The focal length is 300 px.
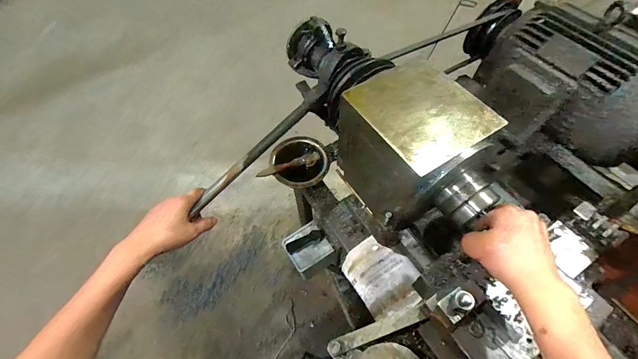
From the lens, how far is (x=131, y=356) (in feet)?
3.600

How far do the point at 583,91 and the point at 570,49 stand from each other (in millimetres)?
80

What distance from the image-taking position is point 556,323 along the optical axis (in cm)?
26.2

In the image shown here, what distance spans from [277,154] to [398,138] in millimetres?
359

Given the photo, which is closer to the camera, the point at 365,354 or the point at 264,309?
the point at 365,354

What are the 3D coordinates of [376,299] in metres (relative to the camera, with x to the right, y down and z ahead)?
(0.111, 0.235, 0.580)

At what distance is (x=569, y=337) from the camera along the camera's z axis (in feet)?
0.828

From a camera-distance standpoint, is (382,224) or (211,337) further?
(211,337)

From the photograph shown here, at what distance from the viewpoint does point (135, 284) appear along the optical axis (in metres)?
1.250

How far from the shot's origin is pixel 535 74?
50.1cm

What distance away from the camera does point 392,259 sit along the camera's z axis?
574 millimetres

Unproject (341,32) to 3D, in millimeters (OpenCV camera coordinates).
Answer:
(37, -238, 480)

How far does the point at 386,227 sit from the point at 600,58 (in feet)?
1.480

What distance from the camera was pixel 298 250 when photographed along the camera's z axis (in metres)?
0.670

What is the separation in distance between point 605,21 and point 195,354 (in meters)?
1.489

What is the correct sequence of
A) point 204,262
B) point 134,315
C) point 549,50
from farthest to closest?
point 204,262
point 134,315
point 549,50

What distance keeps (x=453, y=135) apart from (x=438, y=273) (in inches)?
8.20

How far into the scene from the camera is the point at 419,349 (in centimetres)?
39.5

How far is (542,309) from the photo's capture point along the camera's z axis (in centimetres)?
27.3

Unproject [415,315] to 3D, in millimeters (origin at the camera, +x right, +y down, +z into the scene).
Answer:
(126, 177, 388)

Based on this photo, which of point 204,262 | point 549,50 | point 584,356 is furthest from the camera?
point 204,262

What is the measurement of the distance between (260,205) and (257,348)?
62.4cm
